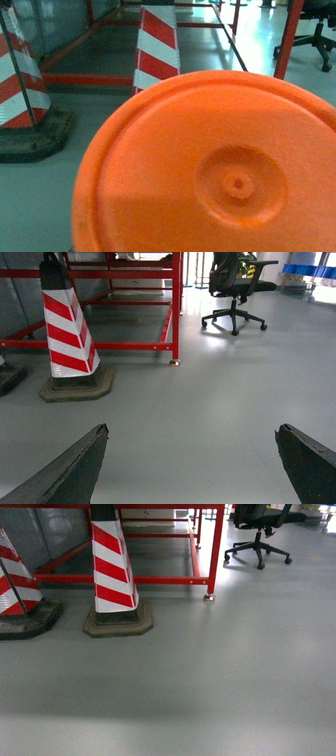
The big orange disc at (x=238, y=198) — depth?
7.5 cm
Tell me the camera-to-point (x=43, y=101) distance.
113.0 cm
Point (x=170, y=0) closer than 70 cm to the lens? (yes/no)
no
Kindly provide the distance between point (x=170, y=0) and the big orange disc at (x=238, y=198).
96.8 cm
